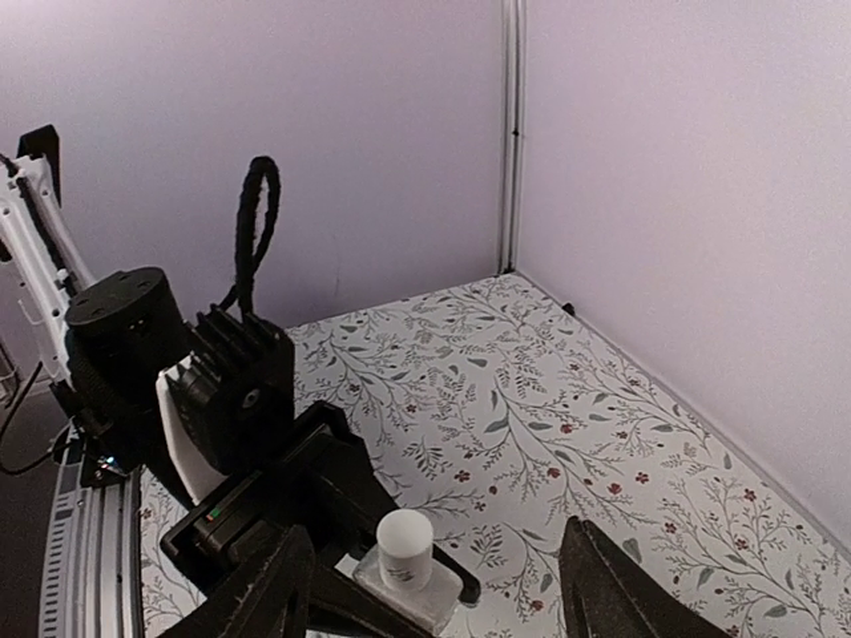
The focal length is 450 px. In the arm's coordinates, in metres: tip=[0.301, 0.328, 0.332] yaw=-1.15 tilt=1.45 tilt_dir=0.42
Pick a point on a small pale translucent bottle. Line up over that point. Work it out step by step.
Small pale translucent bottle: at (396, 570)
Going straight down, the gripper lands at: (435, 630)
Error right in the image ≈ -0.011 m
Error up in the image ≈ 0.009 m
Image right, in the arm's axes = (cos(yaw), sin(yaw)) = (cos(-1.15), sin(-1.15)) = (0.408, -0.913)
Image up, in the arm's axes = (-sin(yaw), cos(yaw)) = (0.913, 0.408)
Move = error right × image right + error up × image up = -0.011 × (0.408, -0.913) + 0.009 × (0.913, 0.408) = (0.004, 0.014) m
Goal = tip + move = (0.301, 0.328) + (0.004, 0.014) = (0.305, 0.342) m
Distance to move = √(0.004² + 0.014²) = 0.015 m
Already lined up (within 0.02 m)? 0.015 < 0.02, so yes
